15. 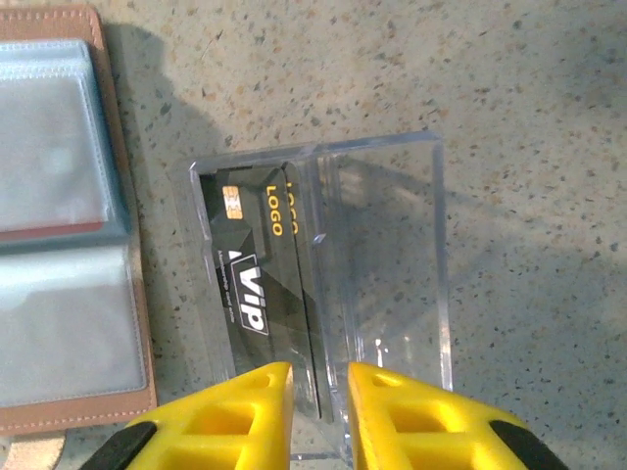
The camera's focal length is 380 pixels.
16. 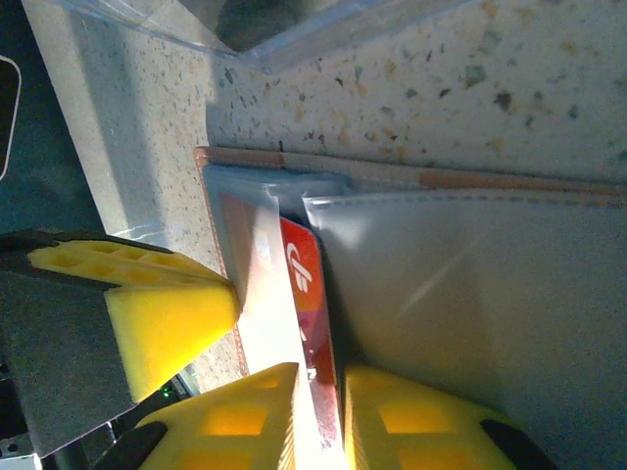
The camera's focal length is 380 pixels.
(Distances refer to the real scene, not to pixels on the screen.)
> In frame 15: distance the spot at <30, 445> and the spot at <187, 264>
They're about 9.9 cm apart.
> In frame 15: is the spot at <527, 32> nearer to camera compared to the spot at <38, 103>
no
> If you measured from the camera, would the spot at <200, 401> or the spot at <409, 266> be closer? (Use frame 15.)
The spot at <200, 401> is closer to the camera.
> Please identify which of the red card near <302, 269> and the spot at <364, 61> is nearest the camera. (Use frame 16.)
The closer one is the spot at <364, 61>.
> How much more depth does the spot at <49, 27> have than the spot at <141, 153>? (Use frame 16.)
My estimate is 13.4 cm.
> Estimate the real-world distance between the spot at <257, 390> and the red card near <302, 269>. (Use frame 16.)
Best guess: 2.8 cm.
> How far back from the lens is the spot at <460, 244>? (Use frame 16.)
It's roughly 6.4 cm from the lens.
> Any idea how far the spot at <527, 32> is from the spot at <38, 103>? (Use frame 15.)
Approximately 18.5 cm.
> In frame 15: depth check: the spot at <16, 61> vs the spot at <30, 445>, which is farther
The spot at <30, 445> sits farther back.
